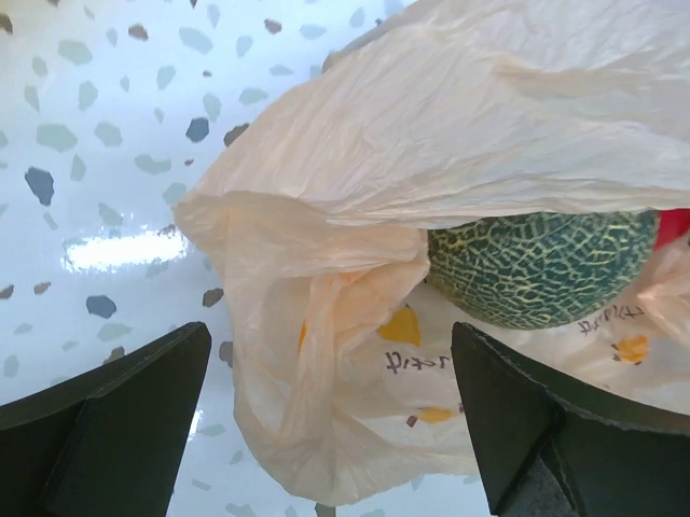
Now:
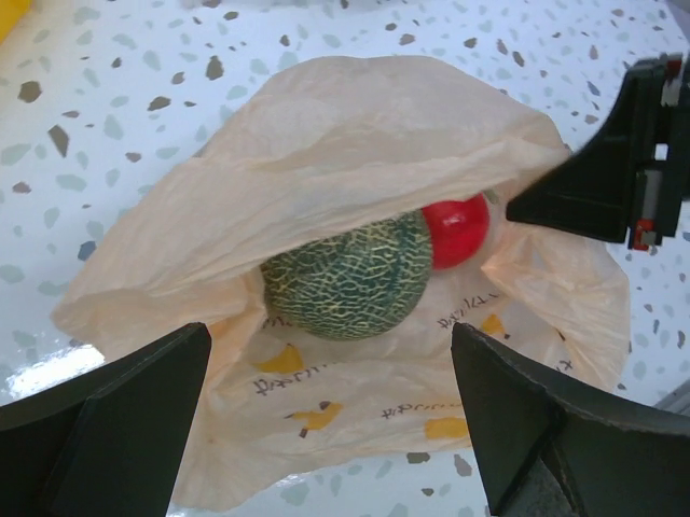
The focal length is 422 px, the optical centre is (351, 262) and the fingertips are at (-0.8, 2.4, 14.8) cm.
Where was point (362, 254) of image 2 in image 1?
[594, 230]
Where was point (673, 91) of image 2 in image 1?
out of view
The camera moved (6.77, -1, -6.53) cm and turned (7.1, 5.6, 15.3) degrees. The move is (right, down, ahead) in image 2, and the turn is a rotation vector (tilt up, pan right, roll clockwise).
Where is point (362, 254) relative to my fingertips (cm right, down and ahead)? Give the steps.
Same point in image 1: (594, 230)
Lens distortion: small
Corrected for the turn = (594, 230) rotated by (-7.1, -5.6, -15.3) degrees = (531, 228)
Disparity in x = 531 - 362 = 169 px
Pixels from centre = 531 - 351 = 180 px
Depth = (focal length × move right - pixels from centre × move ahead) / disparity = (422 × 6.77 - 180 × (-6.53)) / 169 = (2856.94 - (-1175.4)) / 169 = 4032.34 / 169 = 23.9 cm
Right of the camera = (x - centre x) × depth / focal length = (362 - 351) × 23.9 / 422 = 0.6 cm
Down from the camera = (y - centre y) × depth / focal length = (254 - 262) × 23.9 / 422 = -0.5 cm
Offset = (right, down, depth) - fingertips = (0.6, -0.5, 23.9) - (-0.8, 2.4, 14.8) = (1.4, -2.9, 9.1) cm
Between the fingers? no
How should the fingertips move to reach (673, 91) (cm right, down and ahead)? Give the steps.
Same point in image 1: out of view, so can't triangulate
Depth by eye ≈ 21.1 cm
Right of the camera ≈ 16.3 cm
Down from the camera ≈ -8.7 cm
Offset = (right, down, depth) - fingertips = (16.3, -8.7, 21.1) - (-0.8, 2.4, 14.8) = (17.1, -11.1, 6.3) cm
Between the fingers? no
